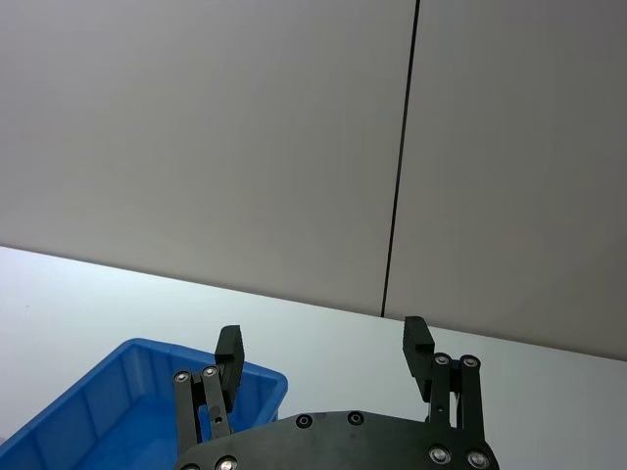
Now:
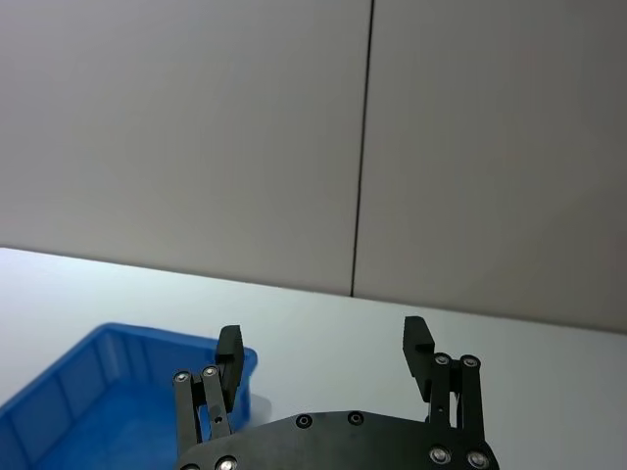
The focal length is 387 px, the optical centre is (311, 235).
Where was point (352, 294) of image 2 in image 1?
[382, 314]
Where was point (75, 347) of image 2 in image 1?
[102, 362]
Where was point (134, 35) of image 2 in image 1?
[171, 47]
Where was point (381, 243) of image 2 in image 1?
[416, 262]
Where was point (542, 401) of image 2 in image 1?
[598, 446]
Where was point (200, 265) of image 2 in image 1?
[227, 278]
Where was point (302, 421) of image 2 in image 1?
on the gripper
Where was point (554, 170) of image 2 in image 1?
[610, 191]
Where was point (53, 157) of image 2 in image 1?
[87, 166]
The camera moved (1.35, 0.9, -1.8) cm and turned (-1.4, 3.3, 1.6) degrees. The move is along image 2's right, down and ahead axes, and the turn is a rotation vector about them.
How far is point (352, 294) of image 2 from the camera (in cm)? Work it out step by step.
Same point in image 1: (382, 314)
Lens distortion: small
Corrected for the turn = (382, 314) rotated by (1.4, -3.3, -1.6) degrees = (361, 302)
Parallax in x = 361 - 352 = 9 px, too small to triangulate
Depth ≈ 59.3 cm
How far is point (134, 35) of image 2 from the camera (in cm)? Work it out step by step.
Same point in image 1: (171, 47)
Lens distortion: small
Corrected for the turn = (171, 47) rotated by (1.4, -3.3, -1.6) degrees = (138, 35)
Parallax in x = 138 - 134 = 4 px, too small to triangulate
Depth ≈ 51.0 cm
